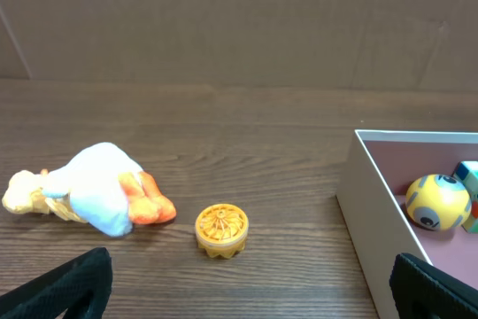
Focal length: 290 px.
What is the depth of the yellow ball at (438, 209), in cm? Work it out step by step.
Physical span ≈ 5.5 cm
Edge pixels: (438, 175), (438, 229)
Span in pixels = 229 − 175 = 54 px
Distance = focal length × physical span / span in pixels = 290 × 5.5 / 54 = 29.5 cm
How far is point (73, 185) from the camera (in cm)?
25.3
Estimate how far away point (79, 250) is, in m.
0.27
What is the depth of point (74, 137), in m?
0.42
